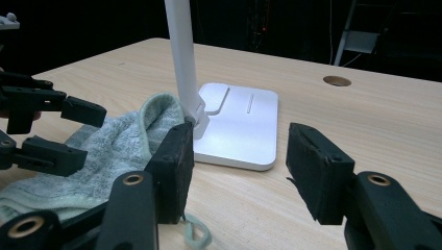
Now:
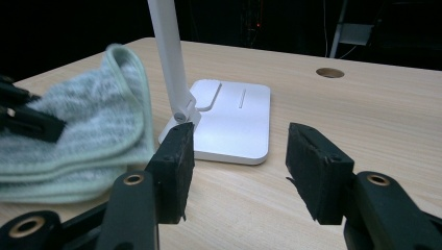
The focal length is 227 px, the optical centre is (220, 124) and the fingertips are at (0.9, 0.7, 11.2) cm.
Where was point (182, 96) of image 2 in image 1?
[193, 99]
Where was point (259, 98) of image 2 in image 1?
[266, 104]
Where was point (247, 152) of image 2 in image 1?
[255, 158]
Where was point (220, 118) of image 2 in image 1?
[228, 122]
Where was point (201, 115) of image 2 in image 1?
[209, 118]
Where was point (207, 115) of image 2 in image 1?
[216, 119]
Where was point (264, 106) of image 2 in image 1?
[271, 112]
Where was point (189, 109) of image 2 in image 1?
[198, 113]
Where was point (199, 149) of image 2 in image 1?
[207, 153]
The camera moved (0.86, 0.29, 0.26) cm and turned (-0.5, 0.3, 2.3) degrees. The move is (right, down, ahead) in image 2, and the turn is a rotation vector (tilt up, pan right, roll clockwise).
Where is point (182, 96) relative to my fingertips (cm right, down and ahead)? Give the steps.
Same point in image 1: (193, 99)
Lens distortion: small
With the camera's turn undone = (193, 99) rotated by (0.5, -0.3, -2.3) degrees = (191, 98)
Shift in x = 191 - 182 = 9 px, too small to triangulate
Estimated depth: about 24.0 cm
Right of the camera = (x - centre x) * depth / focal length = (182 - 220) * 24.0 / 227 = -4.0 cm
Down from the camera = (y - centre y) * depth / focal length = (96 - 124) * 24.0 / 227 = -3.0 cm
From the fingertips = (right, down, depth) - fingertips = (-4.0, -3.0, 24.0) - (0.9, 0.7, 11.2) = (-4.9, -3.7, 12.8) cm
Between the fingers? no
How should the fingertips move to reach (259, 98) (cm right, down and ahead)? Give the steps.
Same point in image 1: (266, 104)
Lens distortion: small
With the camera's turn undone = (266, 104) rotated by (0.5, -0.3, -2.3) degrees = (264, 100)
Shift in x = 264 - 259 = 5 px, too small to triangulate
Estimated depth: about 32.3 cm
Right of the camera = (x - centre x) * depth / focal length = (259 - 220) * 32.3 / 227 = 5.5 cm
Down from the camera = (y - centre y) * depth / focal length = (98 - 124) * 32.3 / 227 = -3.7 cm
From the fingertips = (right, down, depth) - fingertips = (5.5, -3.7, 32.3) - (0.9, 0.7, 11.2) = (4.6, -4.4, 21.1) cm
Between the fingers? no
